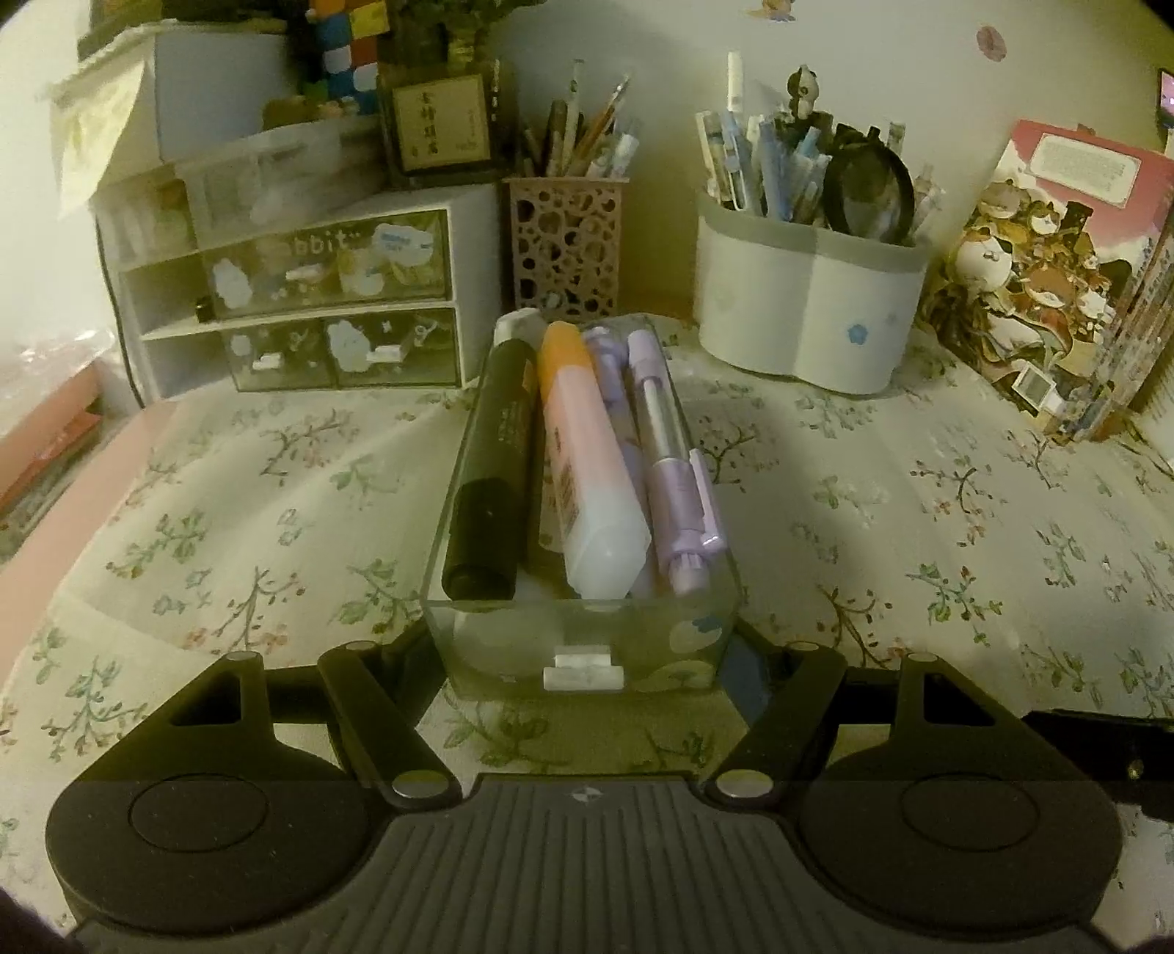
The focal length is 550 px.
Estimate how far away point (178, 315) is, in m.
0.255
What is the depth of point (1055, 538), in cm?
18.8
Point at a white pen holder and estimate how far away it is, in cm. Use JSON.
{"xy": [803, 323], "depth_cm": 26.2}
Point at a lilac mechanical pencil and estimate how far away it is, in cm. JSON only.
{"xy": [672, 461], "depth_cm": 14.6}
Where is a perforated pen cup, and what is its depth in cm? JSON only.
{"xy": [569, 245], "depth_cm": 31.4}
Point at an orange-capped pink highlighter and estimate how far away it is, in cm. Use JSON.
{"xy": [587, 456], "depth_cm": 13.5}
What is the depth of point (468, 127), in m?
0.254
